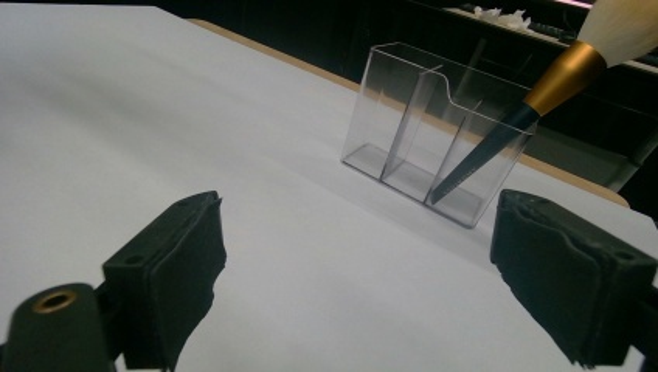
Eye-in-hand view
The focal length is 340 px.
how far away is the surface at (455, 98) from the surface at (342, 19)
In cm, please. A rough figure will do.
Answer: 138 centimetres
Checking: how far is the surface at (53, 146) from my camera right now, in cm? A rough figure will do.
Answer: 23 centimetres
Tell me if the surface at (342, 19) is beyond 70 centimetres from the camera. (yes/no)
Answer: Yes
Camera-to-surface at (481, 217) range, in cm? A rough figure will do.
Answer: 28 centimetres
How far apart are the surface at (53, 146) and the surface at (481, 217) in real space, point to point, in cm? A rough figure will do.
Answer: 33 centimetres
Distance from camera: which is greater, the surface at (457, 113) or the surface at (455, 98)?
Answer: The surface at (455, 98)
